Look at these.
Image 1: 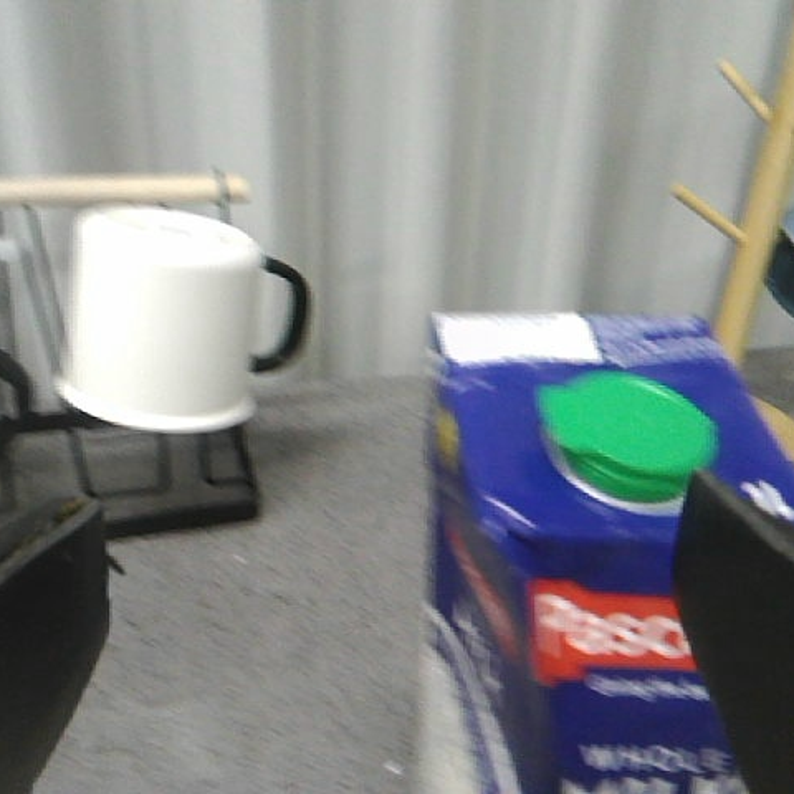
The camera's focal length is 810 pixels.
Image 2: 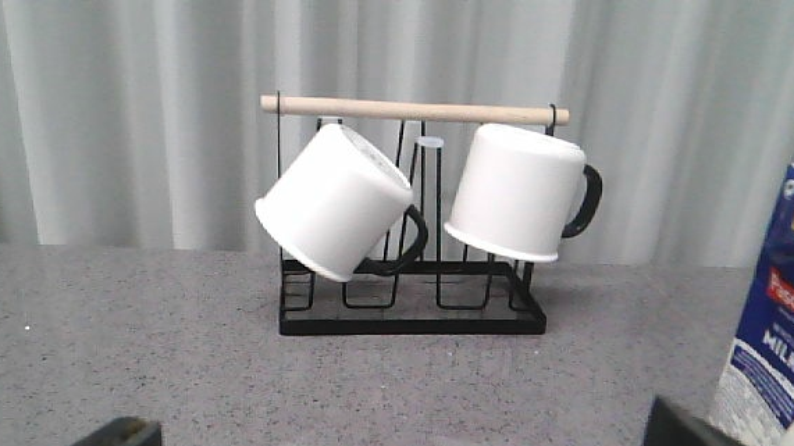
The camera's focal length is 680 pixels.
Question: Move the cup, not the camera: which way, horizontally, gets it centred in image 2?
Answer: left

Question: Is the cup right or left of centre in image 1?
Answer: left

